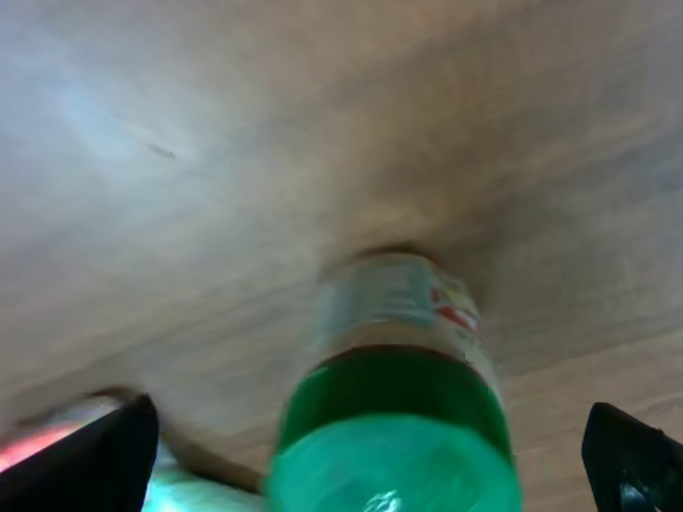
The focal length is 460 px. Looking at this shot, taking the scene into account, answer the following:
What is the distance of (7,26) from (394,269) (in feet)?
0.491

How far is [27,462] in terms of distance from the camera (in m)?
0.070

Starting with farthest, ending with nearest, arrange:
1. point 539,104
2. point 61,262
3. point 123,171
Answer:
point 61,262 > point 123,171 > point 539,104

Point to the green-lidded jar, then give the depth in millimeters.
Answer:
(396, 391), 106 millimeters

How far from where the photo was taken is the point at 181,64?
6.06 inches

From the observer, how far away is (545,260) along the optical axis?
0.171 m

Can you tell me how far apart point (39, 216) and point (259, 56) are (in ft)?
0.364

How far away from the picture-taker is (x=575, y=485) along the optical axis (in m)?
0.226

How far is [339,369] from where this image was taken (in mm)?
117

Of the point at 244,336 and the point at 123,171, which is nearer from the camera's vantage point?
the point at 123,171

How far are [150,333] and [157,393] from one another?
0.117 ft

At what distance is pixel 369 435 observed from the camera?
10.3 cm

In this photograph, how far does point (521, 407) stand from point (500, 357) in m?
0.032

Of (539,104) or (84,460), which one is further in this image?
(539,104)

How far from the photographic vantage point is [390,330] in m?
0.125

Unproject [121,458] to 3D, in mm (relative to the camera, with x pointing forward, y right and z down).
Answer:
(85, -39, 36)

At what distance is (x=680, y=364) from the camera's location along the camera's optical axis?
0.609 ft

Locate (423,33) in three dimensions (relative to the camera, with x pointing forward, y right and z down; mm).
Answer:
(141, 25, -69)
